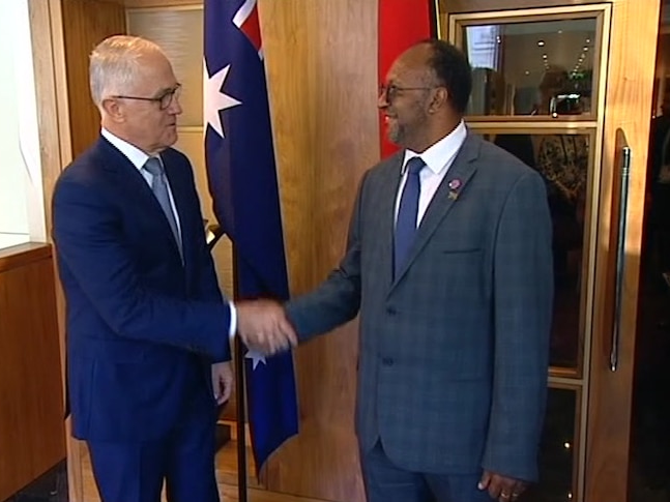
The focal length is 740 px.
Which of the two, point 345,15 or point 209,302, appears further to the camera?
point 345,15

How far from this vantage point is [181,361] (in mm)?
1815

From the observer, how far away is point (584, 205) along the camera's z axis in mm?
2328

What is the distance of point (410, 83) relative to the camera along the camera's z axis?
1.60 metres

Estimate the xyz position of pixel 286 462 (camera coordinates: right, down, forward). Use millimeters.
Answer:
(-177, 766, 2691)

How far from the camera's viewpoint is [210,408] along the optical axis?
1938mm

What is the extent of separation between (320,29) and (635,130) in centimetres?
101

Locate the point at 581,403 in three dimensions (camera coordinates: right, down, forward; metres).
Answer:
(0.79, 0.49, 2.43)

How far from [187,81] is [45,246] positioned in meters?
0.82

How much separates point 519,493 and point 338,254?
1132 mm

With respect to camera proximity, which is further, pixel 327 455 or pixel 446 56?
pixel 327 455

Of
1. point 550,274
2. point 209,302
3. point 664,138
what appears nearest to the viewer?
point 550,274

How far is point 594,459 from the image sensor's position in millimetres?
2375

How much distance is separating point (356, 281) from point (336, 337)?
0.72 metres

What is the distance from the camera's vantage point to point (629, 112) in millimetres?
2163

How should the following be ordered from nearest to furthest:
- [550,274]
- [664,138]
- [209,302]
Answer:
1. [550,274]
2. [209,302]
3. [664,138]

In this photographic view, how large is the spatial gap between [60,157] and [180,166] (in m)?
0.88

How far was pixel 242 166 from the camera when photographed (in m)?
2.09

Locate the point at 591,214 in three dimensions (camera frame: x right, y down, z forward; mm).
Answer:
(786, -111, 2311)

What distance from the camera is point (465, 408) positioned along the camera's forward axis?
1.59 meters

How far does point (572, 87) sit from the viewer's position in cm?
226

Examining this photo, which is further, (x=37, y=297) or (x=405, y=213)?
(x=37, y=297)

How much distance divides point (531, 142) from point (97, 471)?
1.58m
